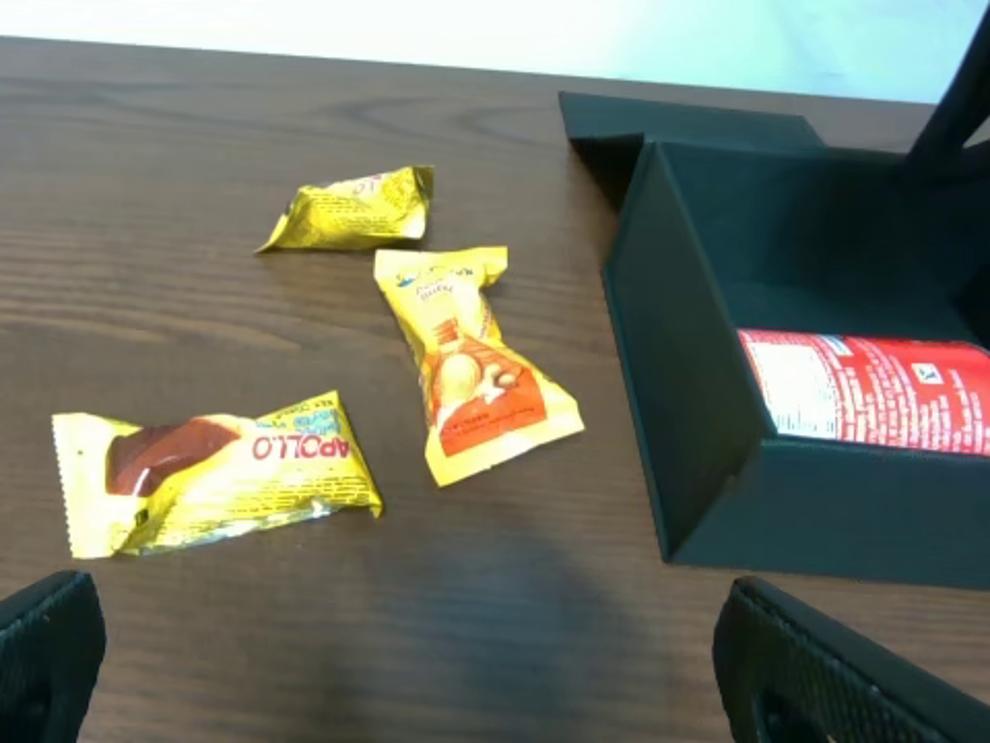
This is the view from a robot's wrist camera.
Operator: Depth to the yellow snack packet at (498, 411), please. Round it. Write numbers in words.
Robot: twenty-seven centimetres
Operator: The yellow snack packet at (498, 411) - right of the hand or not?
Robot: yes
